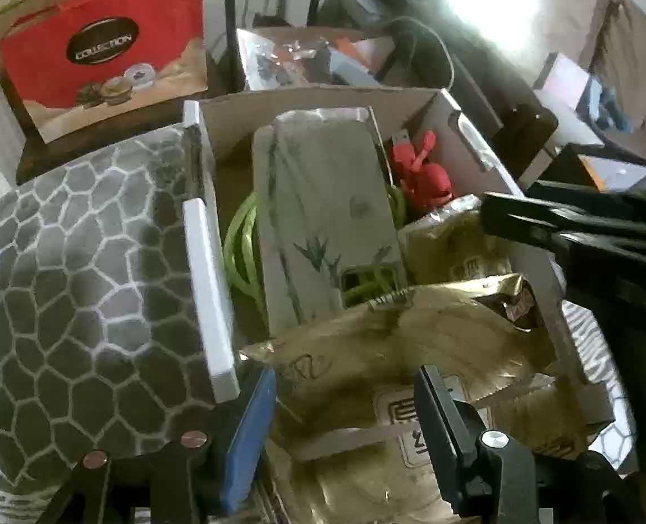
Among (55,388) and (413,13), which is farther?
(413,13)

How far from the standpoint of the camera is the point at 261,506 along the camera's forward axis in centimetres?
10.7

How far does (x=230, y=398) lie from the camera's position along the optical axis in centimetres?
11.2

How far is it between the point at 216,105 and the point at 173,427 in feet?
0.610

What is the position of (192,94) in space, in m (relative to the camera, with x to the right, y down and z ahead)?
(-0.236, -0.304, 0.541)

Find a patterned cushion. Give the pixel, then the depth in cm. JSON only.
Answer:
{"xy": [65, 306], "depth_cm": 17.7}

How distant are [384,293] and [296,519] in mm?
119

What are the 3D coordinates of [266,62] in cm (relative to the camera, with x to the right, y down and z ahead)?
(-10.7, -36.4, 54.9)

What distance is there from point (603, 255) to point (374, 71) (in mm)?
651

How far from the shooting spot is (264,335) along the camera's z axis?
18.5 centimetres

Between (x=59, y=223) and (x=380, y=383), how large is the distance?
0.242m

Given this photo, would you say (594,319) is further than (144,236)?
Yes

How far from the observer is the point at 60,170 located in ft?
0.718

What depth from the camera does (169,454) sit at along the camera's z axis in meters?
0.066

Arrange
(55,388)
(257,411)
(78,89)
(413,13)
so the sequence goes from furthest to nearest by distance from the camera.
(413,13), (78,89), (55,388), (257,411)

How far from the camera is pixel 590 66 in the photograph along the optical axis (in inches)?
32.00

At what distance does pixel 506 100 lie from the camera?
421mm

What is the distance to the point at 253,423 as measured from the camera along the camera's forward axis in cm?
8.5
